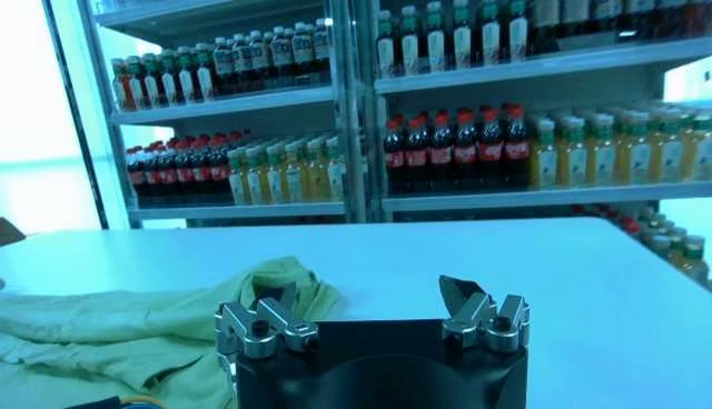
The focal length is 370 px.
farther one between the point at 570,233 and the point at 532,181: the point at 532,181
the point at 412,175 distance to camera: 0.800 m
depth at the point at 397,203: 0.802 m
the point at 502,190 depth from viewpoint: 0.775 m
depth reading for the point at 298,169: 0.789 m
